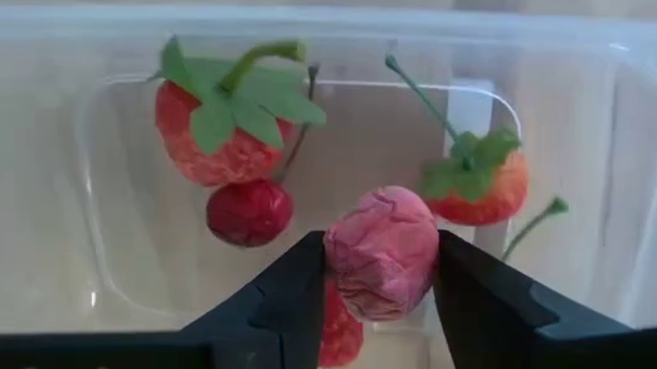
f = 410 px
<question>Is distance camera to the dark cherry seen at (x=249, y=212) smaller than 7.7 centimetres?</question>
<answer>no</answer>
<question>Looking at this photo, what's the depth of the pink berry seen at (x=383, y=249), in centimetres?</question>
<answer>9.0 centimetres</answer>
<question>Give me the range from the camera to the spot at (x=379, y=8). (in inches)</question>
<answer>4.7 inches</answer>
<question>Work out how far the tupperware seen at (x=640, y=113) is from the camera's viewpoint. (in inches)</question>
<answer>4.7 inches</answer>
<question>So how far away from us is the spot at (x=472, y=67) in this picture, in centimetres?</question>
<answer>12.1 centimetres</answer>
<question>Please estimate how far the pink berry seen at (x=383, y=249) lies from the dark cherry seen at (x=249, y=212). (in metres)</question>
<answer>0.040 metres</answer>
